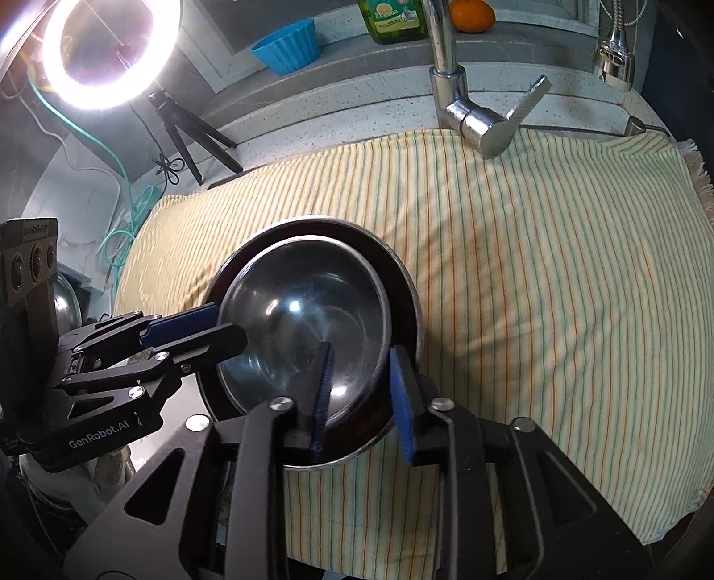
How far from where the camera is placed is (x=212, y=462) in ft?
0.18

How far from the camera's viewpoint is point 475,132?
0.652ft

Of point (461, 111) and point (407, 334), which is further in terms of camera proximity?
point (461, 111)

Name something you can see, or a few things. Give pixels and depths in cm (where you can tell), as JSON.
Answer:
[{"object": "steel bowl", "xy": [308, 312], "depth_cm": 16.6}, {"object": "striped cloth", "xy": [535, 267], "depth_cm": 17.5}, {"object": "dark bowl", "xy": [401, 285], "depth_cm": 13.0}, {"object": "ring light", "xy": [111, 53]}]

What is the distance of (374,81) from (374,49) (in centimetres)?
5.4

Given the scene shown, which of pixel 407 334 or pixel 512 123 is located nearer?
pixel 407 334

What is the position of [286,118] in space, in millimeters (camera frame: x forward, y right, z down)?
(393, -120, -273)

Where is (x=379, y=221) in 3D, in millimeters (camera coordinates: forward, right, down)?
(230, 18, -51)

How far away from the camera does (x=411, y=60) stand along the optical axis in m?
0.29

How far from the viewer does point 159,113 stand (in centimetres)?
27.4

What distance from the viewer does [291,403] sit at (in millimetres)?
78

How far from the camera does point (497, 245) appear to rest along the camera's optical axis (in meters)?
0.19

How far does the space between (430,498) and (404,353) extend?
124 mm

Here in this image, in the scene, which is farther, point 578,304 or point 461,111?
point 461,111

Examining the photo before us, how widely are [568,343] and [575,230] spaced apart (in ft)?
0.30

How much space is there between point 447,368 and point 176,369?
161 millimetres

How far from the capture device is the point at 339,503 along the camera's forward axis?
15.6 centimetres

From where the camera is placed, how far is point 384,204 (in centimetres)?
23.6
